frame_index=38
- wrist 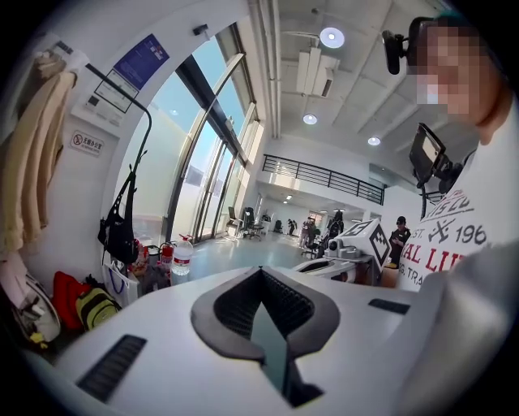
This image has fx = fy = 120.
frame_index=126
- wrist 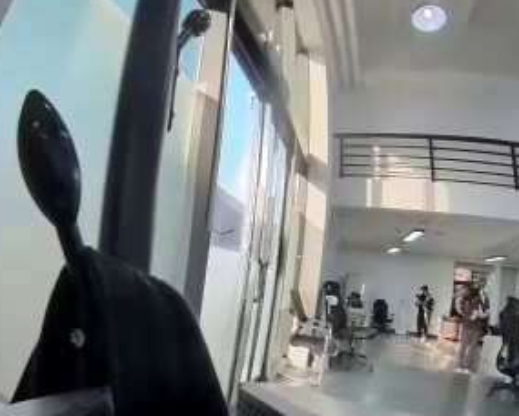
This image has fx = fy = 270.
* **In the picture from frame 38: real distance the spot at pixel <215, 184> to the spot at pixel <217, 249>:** 1.50 meters
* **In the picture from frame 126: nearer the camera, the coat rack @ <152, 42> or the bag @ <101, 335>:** the bag
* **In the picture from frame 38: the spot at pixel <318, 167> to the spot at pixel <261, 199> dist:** 3.17 meters
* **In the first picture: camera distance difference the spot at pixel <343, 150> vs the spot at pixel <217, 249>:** 2.30 meters
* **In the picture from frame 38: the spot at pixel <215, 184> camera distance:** 2.73 meters
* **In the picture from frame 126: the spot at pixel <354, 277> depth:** 5.58 meters
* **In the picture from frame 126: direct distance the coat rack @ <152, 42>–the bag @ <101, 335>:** 0.13 meters
